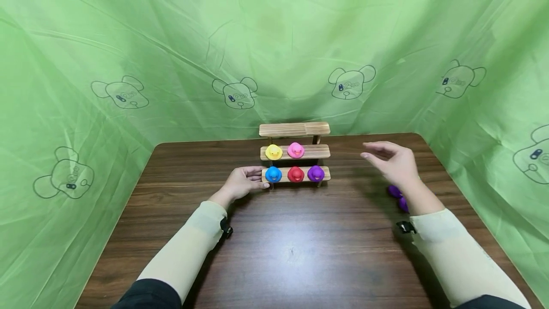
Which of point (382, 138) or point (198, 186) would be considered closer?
point (198, 186)

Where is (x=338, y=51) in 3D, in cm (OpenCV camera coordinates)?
(14.5, -26.2, 45.9)

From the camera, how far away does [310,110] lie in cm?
63.4

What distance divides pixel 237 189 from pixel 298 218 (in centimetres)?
19.5

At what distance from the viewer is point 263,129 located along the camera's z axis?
0.57m

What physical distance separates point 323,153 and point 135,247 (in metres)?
0.58

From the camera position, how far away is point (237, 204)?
1.926 feet

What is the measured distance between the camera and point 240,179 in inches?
20.88

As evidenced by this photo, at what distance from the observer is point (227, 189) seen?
49.8 centimetres

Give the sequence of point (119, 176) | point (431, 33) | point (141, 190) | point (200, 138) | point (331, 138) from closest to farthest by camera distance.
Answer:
point (431, 33), point (119, 176), point (141, 190), point (200, 138), point (331, 138)

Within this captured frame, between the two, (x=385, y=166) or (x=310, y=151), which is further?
(x=310, y=151)

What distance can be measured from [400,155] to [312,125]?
0.779 ft

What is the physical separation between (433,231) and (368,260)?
17.2 centimetres

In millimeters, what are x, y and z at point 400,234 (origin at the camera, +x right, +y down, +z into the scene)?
(314, 225, 503)

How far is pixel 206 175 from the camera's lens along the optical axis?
66.8cm

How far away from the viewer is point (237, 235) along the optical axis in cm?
52.9

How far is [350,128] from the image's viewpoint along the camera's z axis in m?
0.71

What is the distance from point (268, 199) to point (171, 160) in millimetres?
392

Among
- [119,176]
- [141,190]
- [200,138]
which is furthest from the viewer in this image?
[200,138]

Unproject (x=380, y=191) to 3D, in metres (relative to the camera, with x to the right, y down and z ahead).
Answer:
(0.308, 0.122, 0.591)

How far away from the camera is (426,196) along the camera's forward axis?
1.324 ft

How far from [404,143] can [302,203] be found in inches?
18.88

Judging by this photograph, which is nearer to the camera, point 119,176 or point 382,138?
point 119,176
